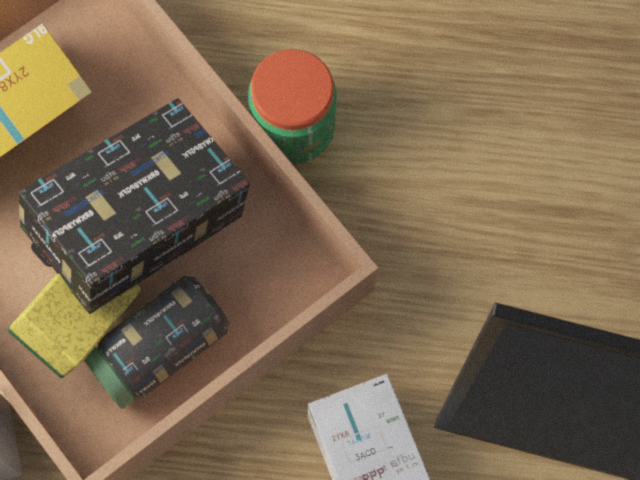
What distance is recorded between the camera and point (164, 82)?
134.8 cm

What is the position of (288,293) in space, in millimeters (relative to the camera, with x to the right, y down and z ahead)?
(-27, 46, 1293)

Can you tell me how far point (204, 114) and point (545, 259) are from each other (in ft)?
1.078

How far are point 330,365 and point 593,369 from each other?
1.448 feet

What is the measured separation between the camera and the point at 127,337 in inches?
48.01

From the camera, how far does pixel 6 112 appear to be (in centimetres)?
123.3

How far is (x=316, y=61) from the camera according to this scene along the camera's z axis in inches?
49.47

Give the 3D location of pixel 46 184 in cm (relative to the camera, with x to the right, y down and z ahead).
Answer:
(-21.7, -4.4, 118.6)

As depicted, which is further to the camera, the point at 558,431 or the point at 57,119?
the point at 57,119

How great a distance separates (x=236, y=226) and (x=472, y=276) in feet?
0.690

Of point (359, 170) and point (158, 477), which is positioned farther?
point (359, 170)

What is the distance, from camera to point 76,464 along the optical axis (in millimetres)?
1248

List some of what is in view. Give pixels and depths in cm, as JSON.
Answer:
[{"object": "sponge", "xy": [65, 325], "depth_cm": 119.9}]

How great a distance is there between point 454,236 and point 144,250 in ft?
0.954

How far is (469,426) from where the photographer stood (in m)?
1.119

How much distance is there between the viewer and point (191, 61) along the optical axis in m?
1.279

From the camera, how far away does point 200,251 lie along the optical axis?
130.3 centimetres

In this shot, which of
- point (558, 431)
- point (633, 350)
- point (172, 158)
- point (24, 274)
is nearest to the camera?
point (633, 350)
